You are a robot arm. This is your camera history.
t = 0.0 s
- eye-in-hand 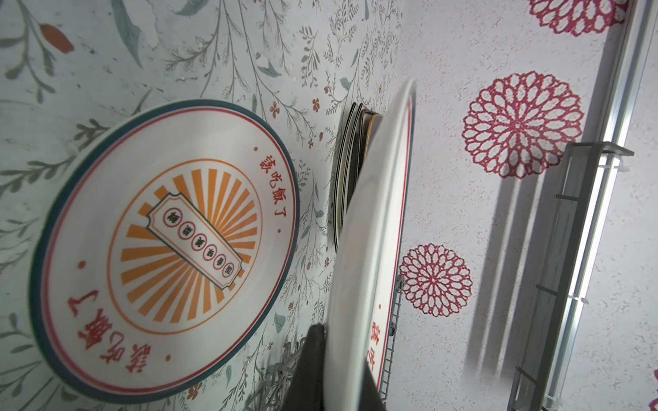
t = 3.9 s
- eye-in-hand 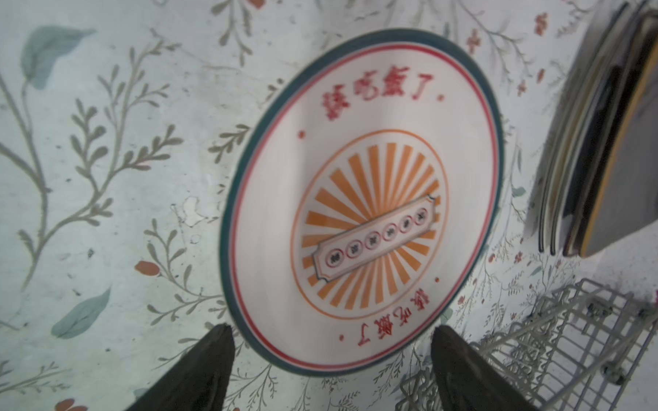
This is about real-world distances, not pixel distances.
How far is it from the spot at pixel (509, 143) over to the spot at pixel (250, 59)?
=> 23.3 cm
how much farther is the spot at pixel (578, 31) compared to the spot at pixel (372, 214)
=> 6.2 cm
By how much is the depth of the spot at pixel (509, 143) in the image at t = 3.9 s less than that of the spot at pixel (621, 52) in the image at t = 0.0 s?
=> 20.1 cm
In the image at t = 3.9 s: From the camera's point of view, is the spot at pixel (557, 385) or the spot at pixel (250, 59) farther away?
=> The spot at pixel (557, 385)
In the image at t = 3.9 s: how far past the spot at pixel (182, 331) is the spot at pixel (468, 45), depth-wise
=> 2.4 cm
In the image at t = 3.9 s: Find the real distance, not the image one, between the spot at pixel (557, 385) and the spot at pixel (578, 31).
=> 62.1 cm
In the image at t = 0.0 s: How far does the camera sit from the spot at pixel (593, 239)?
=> 44.6 cm
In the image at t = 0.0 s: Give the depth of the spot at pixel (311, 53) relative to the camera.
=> 28.6 cm
